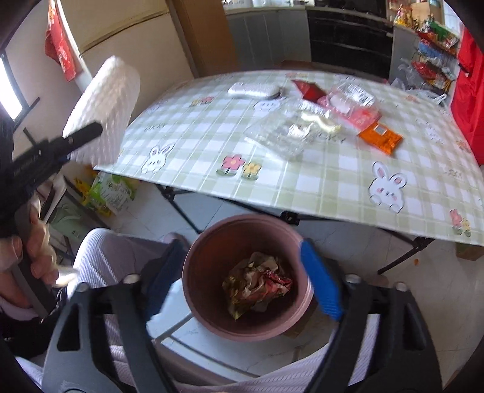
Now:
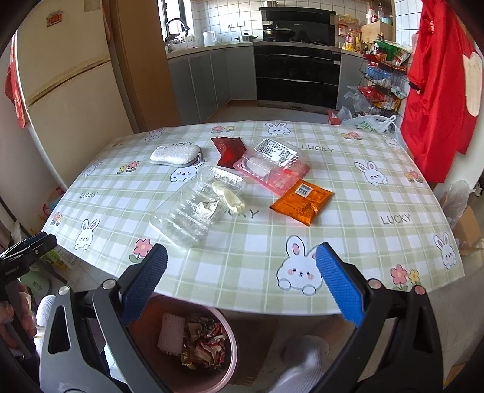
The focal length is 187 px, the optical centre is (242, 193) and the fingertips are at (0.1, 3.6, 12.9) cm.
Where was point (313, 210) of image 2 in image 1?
[391, 145]
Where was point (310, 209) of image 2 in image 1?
[388, 143]
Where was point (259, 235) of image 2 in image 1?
[349, 156]
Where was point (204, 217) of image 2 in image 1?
[299, 137]
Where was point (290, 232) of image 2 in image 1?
[375, 158]
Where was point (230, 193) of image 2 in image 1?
[322, 118]
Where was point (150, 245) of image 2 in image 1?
[242, 160]
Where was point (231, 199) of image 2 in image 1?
[326, 122]
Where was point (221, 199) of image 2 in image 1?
[312, 124]
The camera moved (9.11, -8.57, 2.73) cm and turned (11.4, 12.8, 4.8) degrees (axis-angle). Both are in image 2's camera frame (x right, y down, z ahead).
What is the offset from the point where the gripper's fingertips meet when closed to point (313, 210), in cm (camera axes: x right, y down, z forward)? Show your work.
Same point in image 1: (391, 145)
Lens distortion: too large to triangulate
Depth by eye ≈ 31.8 cm
Right of the camera ≈ 12.9 cm
Down from the camera ≈ 3.0 cm
Offset = (right, down, depth) - fingertips = (12.9, 3.0, 31.8) - (0.1, 3.6, 12.9) = (12.8, -0.6, 18.9) cm
Between the fingers? no
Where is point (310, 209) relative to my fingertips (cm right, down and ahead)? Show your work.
Same point in image 1: (388, 143)
Lens distortion: too large to triangulate
Depth by eye ≈ 32.0 cm
Right of the camera ≈ 12.3 cm
Down from the camera ≈ 2.7 cm
Offset = (right, down, depth) - fingertips = (12.3, 2.7, 32.0) - (0.1, 3.6, 12.9) = (12.2, -0.9, 19.1) cm
Between the fingers? no
